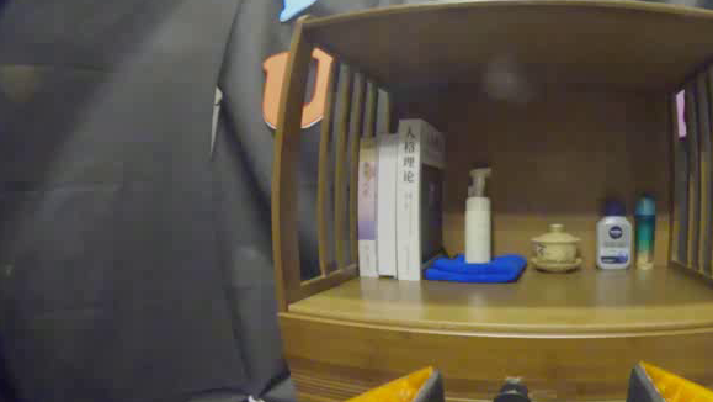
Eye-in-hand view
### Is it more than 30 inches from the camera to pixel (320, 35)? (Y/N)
N

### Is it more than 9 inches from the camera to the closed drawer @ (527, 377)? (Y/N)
Y

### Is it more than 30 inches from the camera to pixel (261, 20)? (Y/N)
Y

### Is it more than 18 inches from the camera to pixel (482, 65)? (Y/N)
Y

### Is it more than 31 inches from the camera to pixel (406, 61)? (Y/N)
N

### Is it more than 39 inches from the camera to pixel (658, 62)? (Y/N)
N

